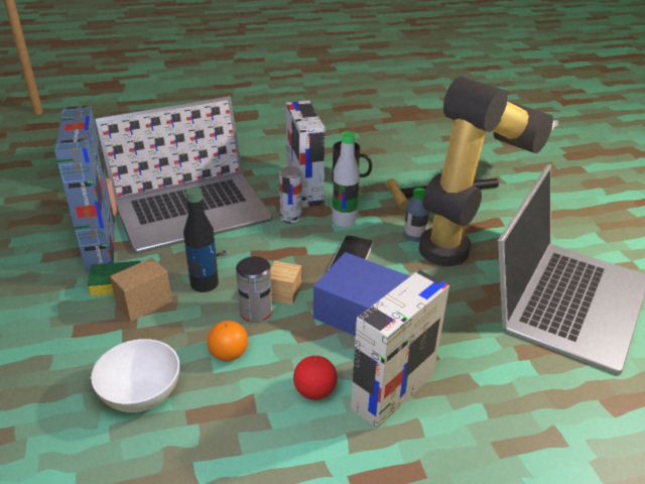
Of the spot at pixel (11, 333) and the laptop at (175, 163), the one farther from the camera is the laptop at (175, 163).
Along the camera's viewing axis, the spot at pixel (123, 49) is eight feet out.
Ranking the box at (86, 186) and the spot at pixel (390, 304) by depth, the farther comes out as the box at (86, 186).
